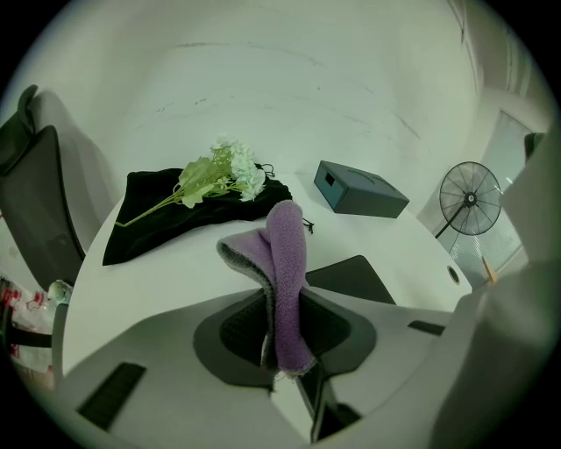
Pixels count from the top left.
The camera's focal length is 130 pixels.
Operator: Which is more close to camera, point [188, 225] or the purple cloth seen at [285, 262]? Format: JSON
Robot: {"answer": "purple cloth seen at [285, 262]"}
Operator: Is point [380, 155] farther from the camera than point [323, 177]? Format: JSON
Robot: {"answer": true}
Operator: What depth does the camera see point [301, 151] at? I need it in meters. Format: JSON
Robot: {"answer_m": 0.356}
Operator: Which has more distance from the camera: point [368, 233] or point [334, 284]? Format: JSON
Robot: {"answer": "point [368, 233]"}
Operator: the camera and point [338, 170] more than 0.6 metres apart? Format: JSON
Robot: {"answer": false}
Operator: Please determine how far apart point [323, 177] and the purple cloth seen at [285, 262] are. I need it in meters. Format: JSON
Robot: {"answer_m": 0.294}
